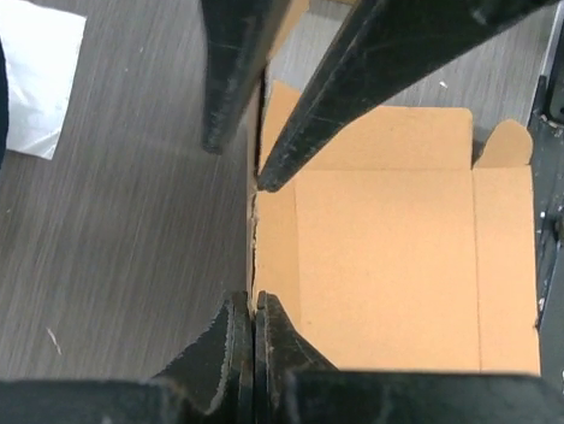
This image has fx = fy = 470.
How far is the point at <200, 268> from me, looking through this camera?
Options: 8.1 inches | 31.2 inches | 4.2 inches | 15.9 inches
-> 15.9 inches
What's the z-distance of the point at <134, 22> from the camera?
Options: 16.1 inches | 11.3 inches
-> 16.1 inches
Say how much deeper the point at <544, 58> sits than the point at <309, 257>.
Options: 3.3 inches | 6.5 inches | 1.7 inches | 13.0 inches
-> 3.3 inches
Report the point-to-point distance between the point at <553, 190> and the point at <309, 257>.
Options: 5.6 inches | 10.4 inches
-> 10.4 inches
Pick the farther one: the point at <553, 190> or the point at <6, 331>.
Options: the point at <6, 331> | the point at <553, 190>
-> the point at <553, 190>
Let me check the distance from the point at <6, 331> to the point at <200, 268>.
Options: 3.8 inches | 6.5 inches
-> 6.5 inches
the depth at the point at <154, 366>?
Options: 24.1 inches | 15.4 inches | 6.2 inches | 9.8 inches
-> 15.4 inches
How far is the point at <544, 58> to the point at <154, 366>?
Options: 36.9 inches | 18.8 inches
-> 18.8 inches
